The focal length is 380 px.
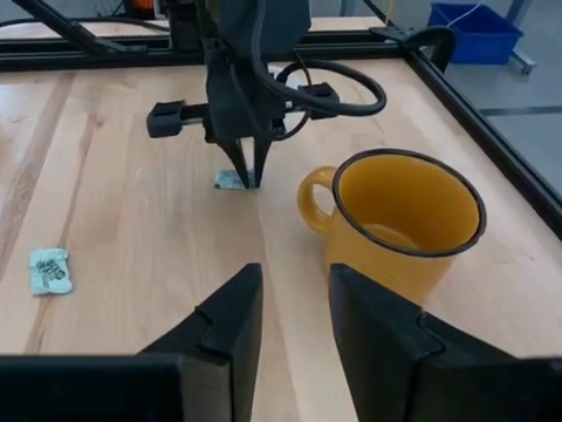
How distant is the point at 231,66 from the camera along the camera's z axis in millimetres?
298

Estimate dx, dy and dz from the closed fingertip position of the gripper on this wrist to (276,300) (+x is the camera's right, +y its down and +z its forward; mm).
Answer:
(-8, 56, 210)

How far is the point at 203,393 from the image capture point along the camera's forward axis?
0.041m

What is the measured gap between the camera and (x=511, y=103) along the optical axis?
2294mm

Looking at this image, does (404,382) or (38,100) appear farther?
(38,100)

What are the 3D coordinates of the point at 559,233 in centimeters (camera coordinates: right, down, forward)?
(28.1, 2.3, 39.8)

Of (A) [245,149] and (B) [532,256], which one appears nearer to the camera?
(B) [532,256]

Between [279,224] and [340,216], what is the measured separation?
0.109 m

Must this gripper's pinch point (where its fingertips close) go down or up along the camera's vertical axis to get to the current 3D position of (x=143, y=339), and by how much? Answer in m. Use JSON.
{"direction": "down", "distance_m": 0.080}

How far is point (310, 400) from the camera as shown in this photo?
0.268m

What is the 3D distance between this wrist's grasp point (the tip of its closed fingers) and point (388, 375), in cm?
4.4

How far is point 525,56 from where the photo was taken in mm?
2629

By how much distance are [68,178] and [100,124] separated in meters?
0.101

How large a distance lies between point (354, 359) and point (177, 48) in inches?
23.30

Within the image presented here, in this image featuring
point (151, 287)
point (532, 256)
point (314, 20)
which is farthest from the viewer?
point (314, 20)

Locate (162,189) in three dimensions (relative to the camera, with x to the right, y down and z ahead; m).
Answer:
(-0.127, -0.023, 0.397)

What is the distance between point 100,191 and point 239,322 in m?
0.369

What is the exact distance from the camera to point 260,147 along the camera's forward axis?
0.383 meters

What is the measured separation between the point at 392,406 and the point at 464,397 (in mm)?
23

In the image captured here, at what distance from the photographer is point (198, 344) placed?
0.198ft

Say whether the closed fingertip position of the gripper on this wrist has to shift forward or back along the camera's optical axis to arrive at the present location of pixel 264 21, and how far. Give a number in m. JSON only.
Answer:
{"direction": "forward", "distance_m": 0.141}

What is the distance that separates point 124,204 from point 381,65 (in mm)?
474

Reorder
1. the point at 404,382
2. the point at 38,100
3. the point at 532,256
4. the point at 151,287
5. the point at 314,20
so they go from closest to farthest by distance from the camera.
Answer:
the point at 404,382
the point at 151,287
the point at 532,256
the point at 38,100
the point at 314,20

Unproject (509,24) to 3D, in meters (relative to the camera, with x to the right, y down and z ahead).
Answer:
(1.486, -1.218, 2.543)

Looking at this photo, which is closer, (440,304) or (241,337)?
(241,337)

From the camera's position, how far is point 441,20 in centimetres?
266.9

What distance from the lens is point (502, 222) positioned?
0.408 metres
